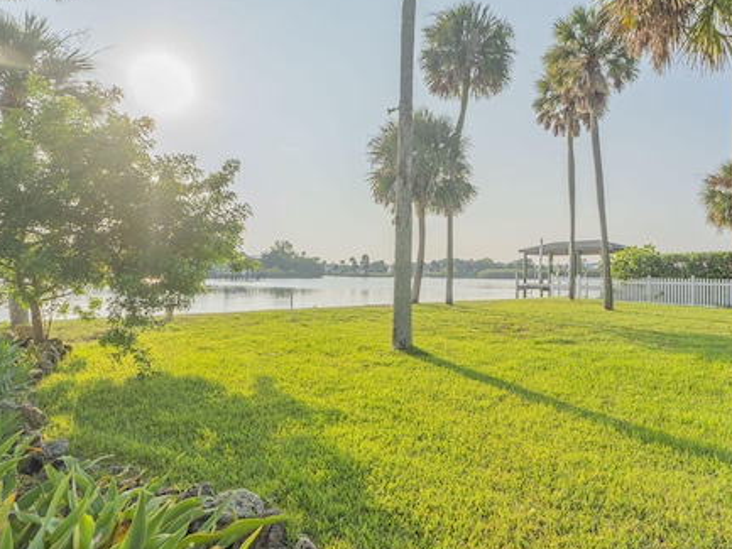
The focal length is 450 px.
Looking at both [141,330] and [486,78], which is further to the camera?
[486,78]

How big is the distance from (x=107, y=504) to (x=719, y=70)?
340 inches

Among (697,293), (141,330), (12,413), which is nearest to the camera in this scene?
(12,413)

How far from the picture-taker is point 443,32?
16.4 m

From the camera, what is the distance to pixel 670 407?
3.90 meters

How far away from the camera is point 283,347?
7.86 metres

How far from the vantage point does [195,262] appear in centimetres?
565

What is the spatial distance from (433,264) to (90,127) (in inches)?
1805

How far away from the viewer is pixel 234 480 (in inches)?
113

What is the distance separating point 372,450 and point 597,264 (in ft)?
82.3

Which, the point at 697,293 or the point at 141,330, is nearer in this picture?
the point at 141,330

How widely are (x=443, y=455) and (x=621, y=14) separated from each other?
6199 mm

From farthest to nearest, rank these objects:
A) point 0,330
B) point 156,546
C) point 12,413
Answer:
point 0,330, point 12,413, point 156,546

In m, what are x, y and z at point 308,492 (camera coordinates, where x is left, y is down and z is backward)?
(0.31, 1.25, -2.67)

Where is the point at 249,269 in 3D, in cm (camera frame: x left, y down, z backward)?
(155, -7, -645)

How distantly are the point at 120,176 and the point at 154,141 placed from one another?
63 cm

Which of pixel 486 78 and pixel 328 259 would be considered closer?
pixel 486 78

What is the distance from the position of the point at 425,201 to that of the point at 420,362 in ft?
40.3

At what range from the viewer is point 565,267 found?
2668 cm

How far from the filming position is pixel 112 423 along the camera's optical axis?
13.6 ft

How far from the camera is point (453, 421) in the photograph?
3.85 meters

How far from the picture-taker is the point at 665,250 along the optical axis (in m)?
17.8

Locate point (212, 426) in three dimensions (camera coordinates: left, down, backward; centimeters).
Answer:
(124, 126, -396)
